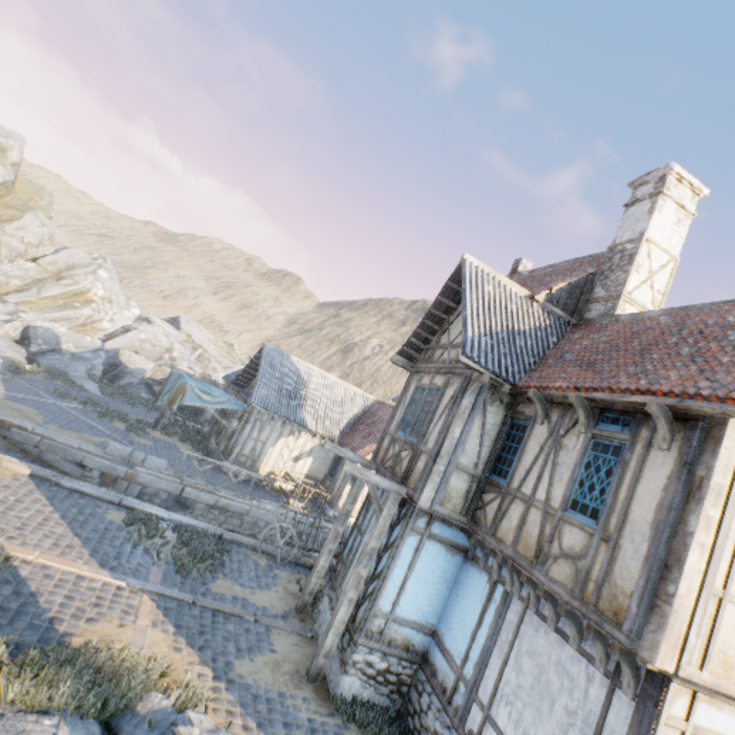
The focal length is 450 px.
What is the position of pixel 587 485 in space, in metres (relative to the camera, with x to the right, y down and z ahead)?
(3.43, 1.81, 6.98)

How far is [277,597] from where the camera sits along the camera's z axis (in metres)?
12.5

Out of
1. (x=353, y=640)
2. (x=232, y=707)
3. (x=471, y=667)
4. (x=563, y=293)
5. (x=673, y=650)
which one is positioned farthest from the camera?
(x=563, y=293)

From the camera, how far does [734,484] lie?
5.40 metres

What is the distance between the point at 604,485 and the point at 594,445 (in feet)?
2.36

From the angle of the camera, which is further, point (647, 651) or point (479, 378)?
point (479, 378)

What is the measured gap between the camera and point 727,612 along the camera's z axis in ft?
17.7

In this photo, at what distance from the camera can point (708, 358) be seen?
6339mm

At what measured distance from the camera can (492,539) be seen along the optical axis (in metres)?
8.49

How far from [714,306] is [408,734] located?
10.1m

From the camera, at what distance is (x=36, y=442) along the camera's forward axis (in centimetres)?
1601

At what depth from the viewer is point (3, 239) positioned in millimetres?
31127

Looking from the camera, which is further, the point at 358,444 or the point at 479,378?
the point at 358,444

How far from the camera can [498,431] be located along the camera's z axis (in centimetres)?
973

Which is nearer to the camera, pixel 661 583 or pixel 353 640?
pixel 661 583

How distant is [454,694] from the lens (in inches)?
341

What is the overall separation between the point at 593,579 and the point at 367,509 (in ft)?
22.1

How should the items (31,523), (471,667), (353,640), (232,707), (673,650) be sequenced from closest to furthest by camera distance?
(673,650)
(232,707)
(471,667)
(353,640)
(31,523)

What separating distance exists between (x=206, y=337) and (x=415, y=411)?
4001cm

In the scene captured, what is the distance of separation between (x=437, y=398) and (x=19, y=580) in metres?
8.54

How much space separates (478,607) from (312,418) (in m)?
16.4

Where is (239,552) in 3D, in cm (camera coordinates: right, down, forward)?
(-372, 540, 1419)

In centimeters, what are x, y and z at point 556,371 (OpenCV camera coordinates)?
(382, 7, 893)
